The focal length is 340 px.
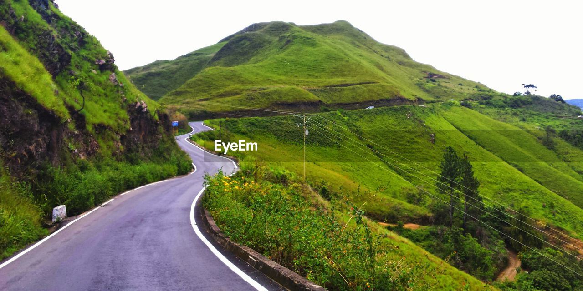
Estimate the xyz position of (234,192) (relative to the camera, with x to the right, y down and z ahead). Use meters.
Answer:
(-1.98, 1.63, 11.95)

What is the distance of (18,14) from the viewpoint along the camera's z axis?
714 inches

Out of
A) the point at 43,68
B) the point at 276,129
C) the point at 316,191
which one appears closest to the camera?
the point at 43,68

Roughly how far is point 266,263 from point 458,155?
243 ft

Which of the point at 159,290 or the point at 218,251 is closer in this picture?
the point at 159,290

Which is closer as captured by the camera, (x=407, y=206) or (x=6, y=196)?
(x=6, y=196)

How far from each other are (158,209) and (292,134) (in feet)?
180

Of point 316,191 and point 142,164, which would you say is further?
point 316,191

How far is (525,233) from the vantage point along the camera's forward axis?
4388cm

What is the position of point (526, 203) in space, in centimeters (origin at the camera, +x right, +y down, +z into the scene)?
(3862, 946, 5656)

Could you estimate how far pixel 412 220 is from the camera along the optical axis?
4322cm

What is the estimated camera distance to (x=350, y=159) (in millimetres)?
61969

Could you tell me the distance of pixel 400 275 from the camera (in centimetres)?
512

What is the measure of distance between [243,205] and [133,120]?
17.3 meters

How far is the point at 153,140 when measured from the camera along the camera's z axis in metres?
26.4

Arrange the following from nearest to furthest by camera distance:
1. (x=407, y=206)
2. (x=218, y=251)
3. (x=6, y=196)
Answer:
1. (x=218, y=251)
2. (x=6, y=196)
3. (x=407, y=206)

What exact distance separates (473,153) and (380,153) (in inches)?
925

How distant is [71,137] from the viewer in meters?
15.6

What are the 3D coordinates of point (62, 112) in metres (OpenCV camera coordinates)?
(-9.43, -1.38, 14.17)

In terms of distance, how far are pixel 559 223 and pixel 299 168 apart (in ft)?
136

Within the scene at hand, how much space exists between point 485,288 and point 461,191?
148 feet

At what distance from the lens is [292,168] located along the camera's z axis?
40.0 metres

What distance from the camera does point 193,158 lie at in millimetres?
38781
